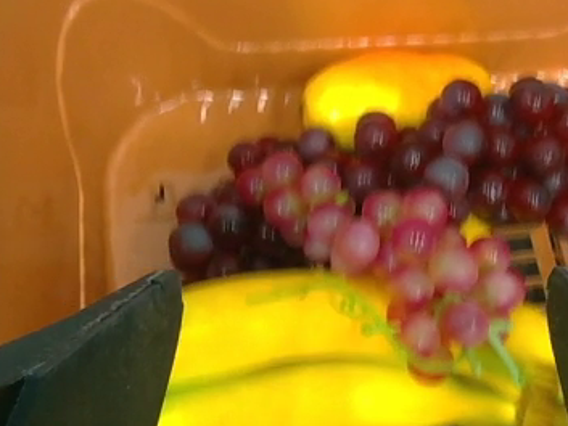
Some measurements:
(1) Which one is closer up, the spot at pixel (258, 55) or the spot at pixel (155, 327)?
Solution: the spot at pixel (155, 327)
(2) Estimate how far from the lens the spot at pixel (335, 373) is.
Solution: 9.7in
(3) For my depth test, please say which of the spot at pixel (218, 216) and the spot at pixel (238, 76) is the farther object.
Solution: the spot at pixel (238, 76)
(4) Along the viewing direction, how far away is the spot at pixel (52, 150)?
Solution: 11.0in
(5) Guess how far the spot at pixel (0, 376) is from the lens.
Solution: 3.5in
